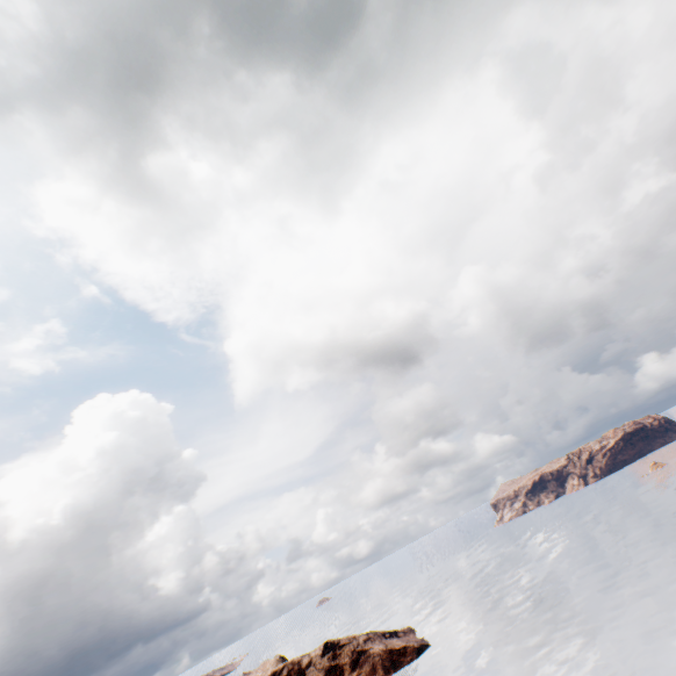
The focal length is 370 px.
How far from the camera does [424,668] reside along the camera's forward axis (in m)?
70.0

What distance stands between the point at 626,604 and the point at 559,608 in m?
13.7

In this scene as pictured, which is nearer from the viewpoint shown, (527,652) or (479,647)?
(527,652)

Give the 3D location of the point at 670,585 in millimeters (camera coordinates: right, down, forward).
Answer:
(47051, 34598, 51629)

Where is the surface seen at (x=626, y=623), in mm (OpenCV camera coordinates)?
(38386, 37412, 48872)

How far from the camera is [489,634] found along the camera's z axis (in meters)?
68.9

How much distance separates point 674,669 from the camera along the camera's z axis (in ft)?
121

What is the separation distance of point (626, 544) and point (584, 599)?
2292 centimetres

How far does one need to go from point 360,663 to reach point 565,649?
45.2 meters

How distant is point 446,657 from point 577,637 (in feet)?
90.4

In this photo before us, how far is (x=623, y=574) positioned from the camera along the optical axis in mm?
63138

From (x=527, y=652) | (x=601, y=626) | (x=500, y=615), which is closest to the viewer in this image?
(x=601, y=626)

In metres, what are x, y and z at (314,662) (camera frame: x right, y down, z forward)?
(-4.57, 68.18, 80.88)

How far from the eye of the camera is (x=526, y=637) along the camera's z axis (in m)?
60.2

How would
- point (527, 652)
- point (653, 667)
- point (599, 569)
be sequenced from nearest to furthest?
point (653, 667), point (527, 652), point (599, 569)

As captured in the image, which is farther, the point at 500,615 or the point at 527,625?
the point at 500,615

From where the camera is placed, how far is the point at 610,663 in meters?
42.9

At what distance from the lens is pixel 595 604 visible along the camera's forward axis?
58266 mm

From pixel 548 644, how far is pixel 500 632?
50.8ft

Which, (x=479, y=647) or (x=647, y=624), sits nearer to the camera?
(x=647, y=624)

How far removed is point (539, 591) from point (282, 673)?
184ft

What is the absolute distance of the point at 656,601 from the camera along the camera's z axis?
50.0m

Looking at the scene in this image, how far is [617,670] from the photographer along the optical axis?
1621 inches
